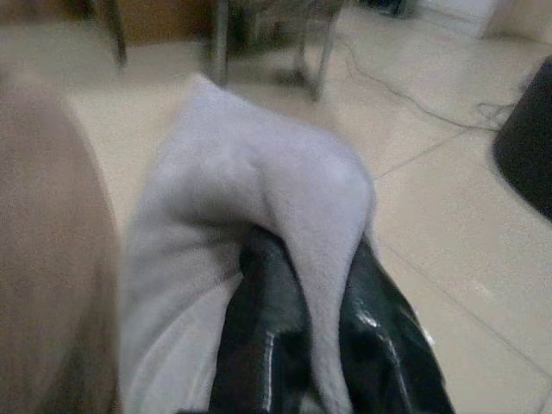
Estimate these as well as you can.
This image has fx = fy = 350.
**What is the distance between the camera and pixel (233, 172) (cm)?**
8.8 cm

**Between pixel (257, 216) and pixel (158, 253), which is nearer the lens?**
pixel (257, 216)

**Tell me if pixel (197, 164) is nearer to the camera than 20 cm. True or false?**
true

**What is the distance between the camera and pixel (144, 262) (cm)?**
10.9 cm

